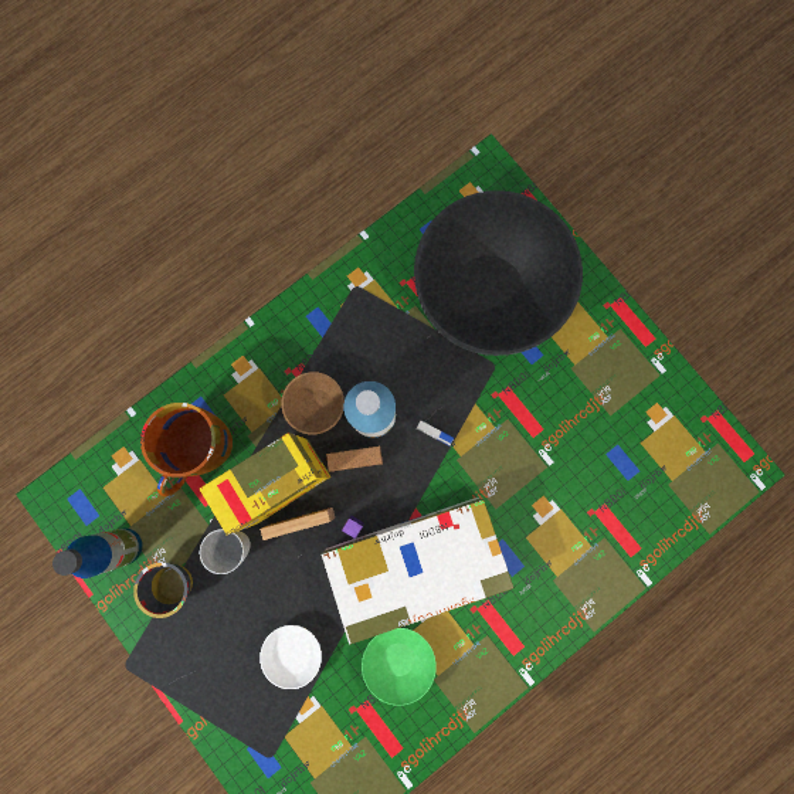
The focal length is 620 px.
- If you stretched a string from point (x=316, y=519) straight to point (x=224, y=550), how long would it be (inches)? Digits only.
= 6.6
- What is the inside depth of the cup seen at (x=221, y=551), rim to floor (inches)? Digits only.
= 2.8
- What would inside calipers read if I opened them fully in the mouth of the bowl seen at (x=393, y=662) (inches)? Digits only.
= 4.0
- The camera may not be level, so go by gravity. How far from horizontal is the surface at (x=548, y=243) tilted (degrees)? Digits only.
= 62
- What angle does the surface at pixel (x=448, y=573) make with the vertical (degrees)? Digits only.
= 90
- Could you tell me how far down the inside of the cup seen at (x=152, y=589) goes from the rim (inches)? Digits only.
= 2.0
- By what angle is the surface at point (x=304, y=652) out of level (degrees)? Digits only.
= 0
